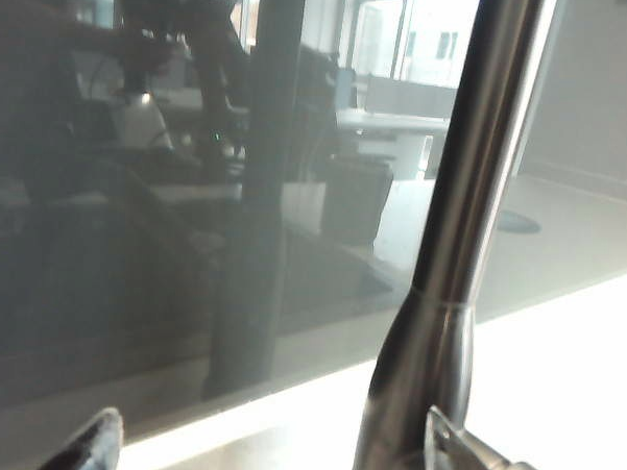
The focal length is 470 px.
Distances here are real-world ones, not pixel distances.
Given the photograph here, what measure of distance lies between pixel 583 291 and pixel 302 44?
418 millimetres

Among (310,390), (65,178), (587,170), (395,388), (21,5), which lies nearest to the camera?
(21,5)

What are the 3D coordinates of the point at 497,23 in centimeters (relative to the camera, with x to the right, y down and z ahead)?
(5.7, -6.5, 14.7)

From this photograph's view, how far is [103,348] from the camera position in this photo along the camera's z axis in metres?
0.182

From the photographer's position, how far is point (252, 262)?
0.210m

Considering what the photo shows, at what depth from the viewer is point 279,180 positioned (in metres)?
0.203

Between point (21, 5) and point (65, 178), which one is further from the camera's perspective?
point (65, 178)

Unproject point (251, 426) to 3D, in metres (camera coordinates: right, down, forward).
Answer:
(-0.029, 0.090, 0.221)

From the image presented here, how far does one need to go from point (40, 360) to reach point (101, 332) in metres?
0.021

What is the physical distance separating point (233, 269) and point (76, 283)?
61 millimetres

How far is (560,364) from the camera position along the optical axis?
16.29 inches

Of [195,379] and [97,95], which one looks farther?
[195,379]

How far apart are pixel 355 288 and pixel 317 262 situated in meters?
0.035

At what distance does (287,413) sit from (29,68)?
18.2 cm

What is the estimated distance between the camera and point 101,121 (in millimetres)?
154

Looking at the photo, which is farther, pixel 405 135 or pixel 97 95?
pixel 405 135

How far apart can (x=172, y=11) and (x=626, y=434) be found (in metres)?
0.396

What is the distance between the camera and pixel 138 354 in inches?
7.53

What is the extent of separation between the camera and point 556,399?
14.63 inches

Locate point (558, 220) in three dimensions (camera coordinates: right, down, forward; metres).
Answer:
(0.204, -0.012, 0.395)

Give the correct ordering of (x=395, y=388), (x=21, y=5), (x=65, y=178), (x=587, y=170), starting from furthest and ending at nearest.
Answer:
(x=587, y=170), (x=395, y=388), (x=65, y=178), (x=21, y=5)

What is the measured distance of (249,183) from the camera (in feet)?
0.639

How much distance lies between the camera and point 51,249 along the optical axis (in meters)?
0.158
